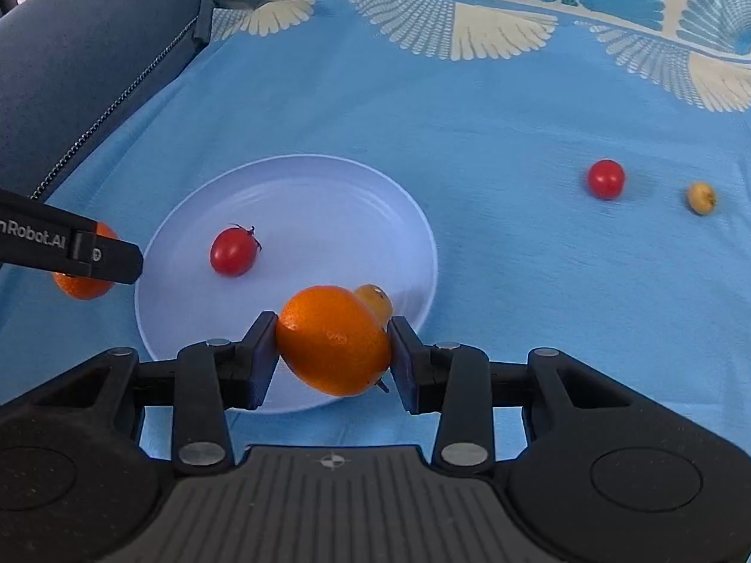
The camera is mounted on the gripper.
Which side of the frame should the arm head for if it wants to avoid the yellowish fruit at 701,195: left or right?
[A] right
[B] left
B
If a point cloud filter discards everything nearer than a cutoff distance, which of the orange fruit at 331,338 or the yellowish fruit at 701,195 could survive while the other is cut?
[A] the orange fruit
[B] the yellowish fruit
B
To line the orange fruit at 331,338 up vertically with the yellowish fruit at 701,195 in the picture, must the orange fruit at 331,338 slide to the left?
[A] yes
[B] no
B
With fake shallow focus locked on the nearest part of the scene, which of the yellowish fruit at 701,195 or the orange fruit at 331,338 would look crisper?
[A] the orange fruit
[B] the yellowish fruit
A
